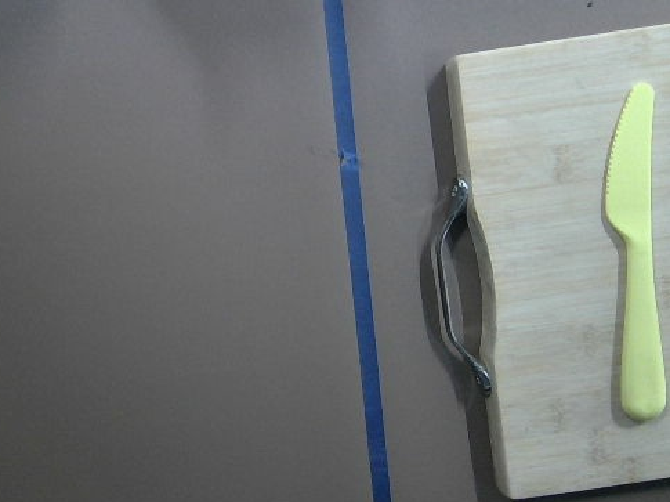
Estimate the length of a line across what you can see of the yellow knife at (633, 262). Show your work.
True span ≈ 16.8 cm
Endpoints: (627, 97), (640, 421)
Span in pixels = √((640 − 627)² + (421 − 97)²) = 324 px
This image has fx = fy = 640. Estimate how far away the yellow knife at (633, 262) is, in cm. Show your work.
Distance from the camera = focal length × true span / span in pixels = 640 × 16.8 / 324 = 33.2 cm
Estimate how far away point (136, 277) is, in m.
0.351
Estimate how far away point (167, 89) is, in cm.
34.6
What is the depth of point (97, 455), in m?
0.355
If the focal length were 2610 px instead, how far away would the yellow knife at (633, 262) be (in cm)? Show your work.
Distance from the camera = focal length × true span / span in pixels = 2610 × 16.8 / 324 = 135.3 cm
